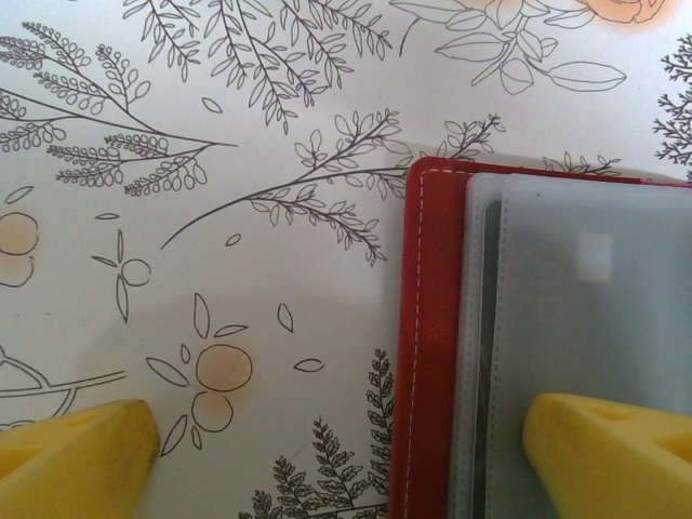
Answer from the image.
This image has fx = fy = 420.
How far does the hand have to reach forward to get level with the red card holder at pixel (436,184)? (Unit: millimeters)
Around 28 millimeters forward.
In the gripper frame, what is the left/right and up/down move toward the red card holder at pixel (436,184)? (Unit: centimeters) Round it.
It's 2 centimeters to the right and 4 centimeters up.
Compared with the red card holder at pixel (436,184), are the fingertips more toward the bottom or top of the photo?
The fingertips are nearer the bottom of the photo than the red card holder at pixel (436,184).
